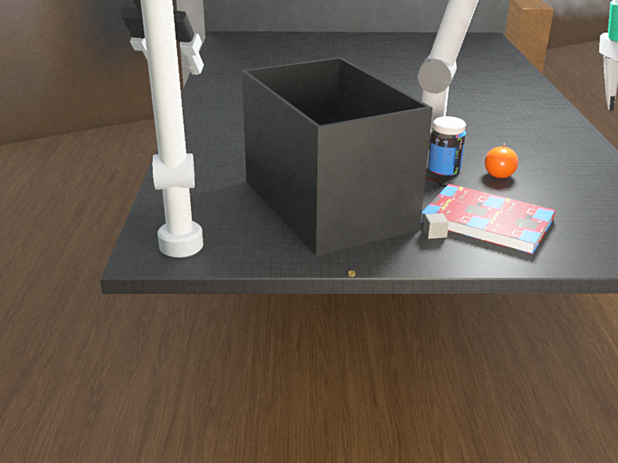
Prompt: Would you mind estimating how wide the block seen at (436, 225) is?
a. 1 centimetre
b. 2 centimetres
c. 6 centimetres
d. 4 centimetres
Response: d. 4 centimetres

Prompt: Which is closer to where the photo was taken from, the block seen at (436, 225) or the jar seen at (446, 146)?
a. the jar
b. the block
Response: b. the block

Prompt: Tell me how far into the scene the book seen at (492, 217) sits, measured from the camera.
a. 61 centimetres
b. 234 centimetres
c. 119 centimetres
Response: c. 119 centimetres

